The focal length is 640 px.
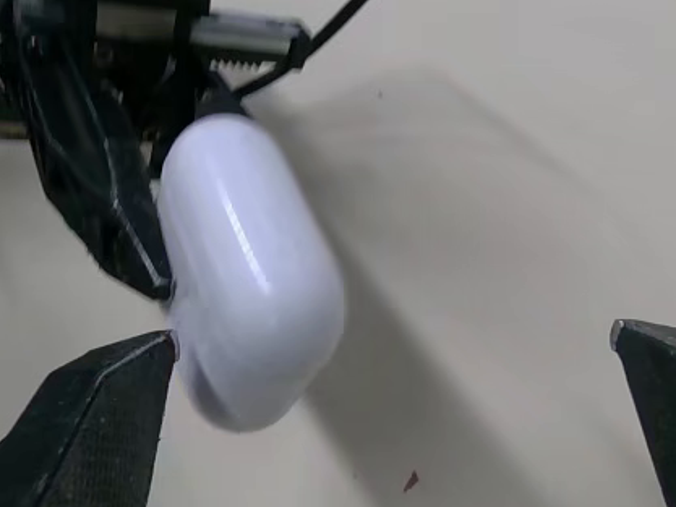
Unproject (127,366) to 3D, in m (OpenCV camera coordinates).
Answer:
(-0.027, 0.015, 0.081)

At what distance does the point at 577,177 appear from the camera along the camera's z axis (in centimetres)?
24.0

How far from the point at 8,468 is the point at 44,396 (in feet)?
0.039

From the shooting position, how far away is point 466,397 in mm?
199

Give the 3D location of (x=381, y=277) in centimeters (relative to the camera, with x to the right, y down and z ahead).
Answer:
(1.6, 0.9, 23.2)

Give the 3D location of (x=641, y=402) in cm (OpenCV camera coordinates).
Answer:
(4.6, 2.2, 9.3)

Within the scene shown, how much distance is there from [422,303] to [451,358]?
0.93 inches

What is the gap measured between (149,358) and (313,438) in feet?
0.406

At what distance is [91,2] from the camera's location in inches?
5.99

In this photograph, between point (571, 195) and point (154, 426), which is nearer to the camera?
point (154, 426)

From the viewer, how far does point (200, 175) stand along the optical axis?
0.102m

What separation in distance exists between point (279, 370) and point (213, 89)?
10.2 centimetres

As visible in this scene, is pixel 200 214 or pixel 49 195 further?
pixel 49 195

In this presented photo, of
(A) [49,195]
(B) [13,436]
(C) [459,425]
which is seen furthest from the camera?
(C) [459,425]

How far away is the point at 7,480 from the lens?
61 mm

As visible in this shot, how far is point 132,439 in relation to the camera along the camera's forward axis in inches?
3.17

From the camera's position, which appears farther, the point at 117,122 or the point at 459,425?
the point at 459,425

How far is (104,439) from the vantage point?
7.2 centimetres

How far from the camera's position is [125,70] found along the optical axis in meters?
0.169

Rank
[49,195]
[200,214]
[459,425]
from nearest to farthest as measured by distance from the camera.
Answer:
1. [200,214]
2. [49,195]
3. [459,425]

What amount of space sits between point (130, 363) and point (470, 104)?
0.225 metres

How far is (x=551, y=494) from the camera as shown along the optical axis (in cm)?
17.6
